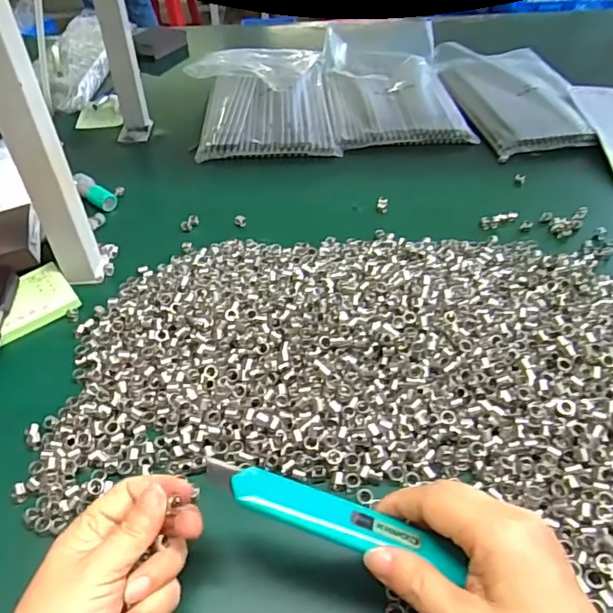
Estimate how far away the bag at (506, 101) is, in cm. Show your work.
Edge pixels: (435, 47), (596, 142)
Physical size: about 27.3 cm
Apparent size = sqrt((596 - 435)^2 + (142 - 47)^2) = 187 px
Focal length: about 530 px
Depth = focal length * physical size / apparent size = 530 * 27.3 / 187 = 77.4 cm
